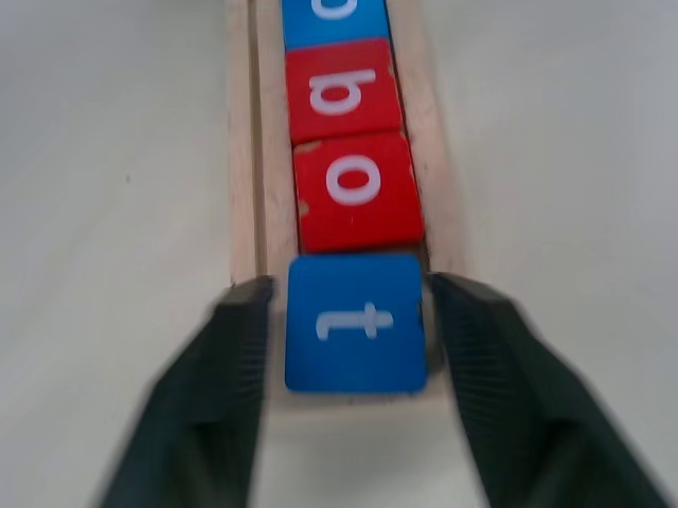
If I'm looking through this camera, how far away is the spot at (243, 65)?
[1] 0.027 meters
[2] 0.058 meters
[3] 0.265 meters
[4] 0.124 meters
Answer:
[4] 0.124 meters
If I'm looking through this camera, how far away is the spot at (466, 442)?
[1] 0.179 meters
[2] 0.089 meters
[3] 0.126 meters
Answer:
[2] 0.089 meters
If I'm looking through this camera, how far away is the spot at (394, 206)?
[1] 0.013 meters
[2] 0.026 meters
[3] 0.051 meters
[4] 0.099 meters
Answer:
[4] 0.099 meters
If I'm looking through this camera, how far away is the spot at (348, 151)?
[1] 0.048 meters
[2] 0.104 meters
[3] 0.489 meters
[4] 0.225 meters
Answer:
[2] 0.104 meters
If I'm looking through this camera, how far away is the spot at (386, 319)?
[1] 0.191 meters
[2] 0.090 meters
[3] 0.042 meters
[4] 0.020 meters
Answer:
[2] 0.090 meters
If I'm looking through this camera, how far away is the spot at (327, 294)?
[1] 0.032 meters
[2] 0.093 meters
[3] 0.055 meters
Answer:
[2] 0.093 meters
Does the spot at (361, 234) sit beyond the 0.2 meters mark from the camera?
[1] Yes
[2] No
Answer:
[2] No
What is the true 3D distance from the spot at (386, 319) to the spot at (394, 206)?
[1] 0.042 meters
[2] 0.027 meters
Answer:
[2] 0.027 meters
